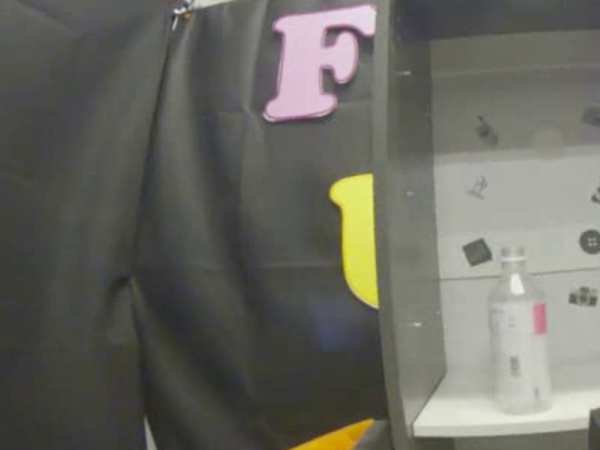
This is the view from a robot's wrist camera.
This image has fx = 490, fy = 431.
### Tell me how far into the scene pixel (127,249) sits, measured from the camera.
approximately 1.30 m

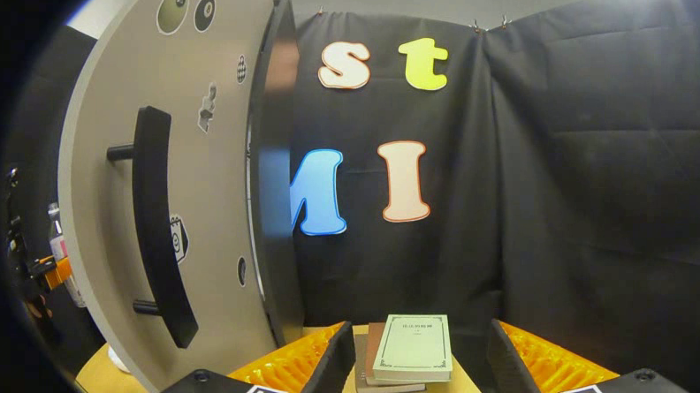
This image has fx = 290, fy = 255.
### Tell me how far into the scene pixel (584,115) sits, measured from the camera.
approximately 0.57 m

